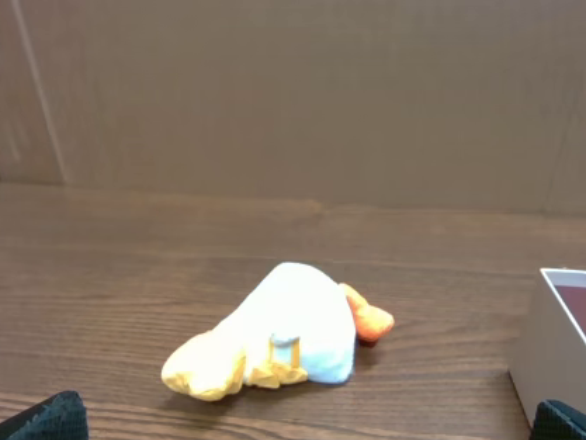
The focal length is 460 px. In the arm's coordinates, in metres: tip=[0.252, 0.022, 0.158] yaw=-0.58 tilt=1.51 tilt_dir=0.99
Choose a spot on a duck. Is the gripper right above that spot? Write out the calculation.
Duck: at (276, 345)
Going straight down, the gripper lands: below the picture
Offset right in the picture ≈ -0.020 m
Offset up in the picture ≈ 0.164 m
Picture right, in the arm's axes = (cos(yaw), sin(yaw)) = (cos(-0.58), sin(-0.58)) = (0.836, -0.548)
Picture up, in the arm's axes = (-sin(yaw), cos(yaw)) = (0.548, 0.836)
Move = offset right × picture right + offset up × picture up = -0.020 × (0.836, -0.548) + 0.164 × (0.548, 0.836) = (0.073, 0.148) m
New position = tip + move = (0.252, 0.022) + (0.073, 0.148) = (0.325, 0.170) m
Distance to move = √(0.073² + 0.148²) = 0.165 m
Lined up (within 0.02 m)? 0.165 ≥ 0.02, so no
